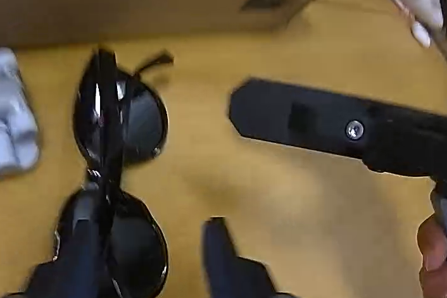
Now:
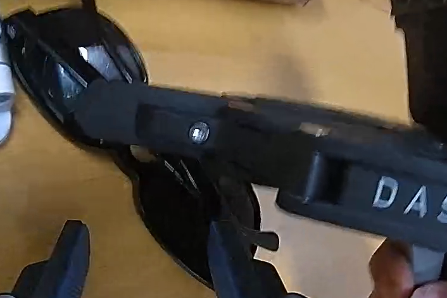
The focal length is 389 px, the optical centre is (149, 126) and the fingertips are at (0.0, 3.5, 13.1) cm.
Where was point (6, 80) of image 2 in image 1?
[31, 121]
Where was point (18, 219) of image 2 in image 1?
[51, 220]
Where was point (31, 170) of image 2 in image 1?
[59, 184]
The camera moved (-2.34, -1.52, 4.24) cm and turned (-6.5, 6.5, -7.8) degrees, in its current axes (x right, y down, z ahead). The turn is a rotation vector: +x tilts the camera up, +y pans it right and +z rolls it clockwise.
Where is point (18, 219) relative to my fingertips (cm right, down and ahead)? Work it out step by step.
Same point in image 1: (51, 220)
Lens distortion: large, but it mostly cancels out here
Corrected for the turn = (51, 220) rotated by (6.5, -6.5, 7.8) degrees = (-4, 160)
Disparity in y = 160 - 219 = -59 px
Pixels from centre = 160 - 126 = 34 px
Depth = (focal length × move down - pixels from centre × move ahead) / disparity = (389 × (-1.52) - 34 × 4.24) / (-59) = (-591.28 - 144.16) / (-59) = -735.44 / (-59) = 12.5 cm
Right of the camera ≈ -4.5 cm
Down from the camera ≈ 3.2 cm
Offset = (right, down, depth) - fingertips = (-4.5, 3.2, 12.5) - (0.0, 3.5, 13.1) = (-4.5, -0.3, -0.6) cm
Is that point where the fingertips would close? maybe
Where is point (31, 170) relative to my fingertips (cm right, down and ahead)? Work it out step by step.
Same point in image 1: (59, 184)
Lens distortion: small
Corrected for the turn = (59, 184) rotated by (6.5, -6.5, 7.8) degrees = (8, 125)
Disparity in y = 125 - 170 = -45 px
Pixels from centre = 125 - 126 = -1 px
Depth = (focal length × move down - pixels from centre × move ahead) / disparity = (389 × (-1.52) - (-1) × 4.24) / (-45) = (-591.28 - (-4.24)) / (-45) = -587.04 / (-45) = 13.0 cm
Right of the camera ≈ -4.1 cm
Down from the camera ≈ 1.5 cm
Offset = (right, down, depth) - fingertips = (-4.1, 1.5, 13.0) - (0.0, 3.5, 13.1) = (-4.1, -2.0, -0.1) cm
Is that point where the fingertips would close? no
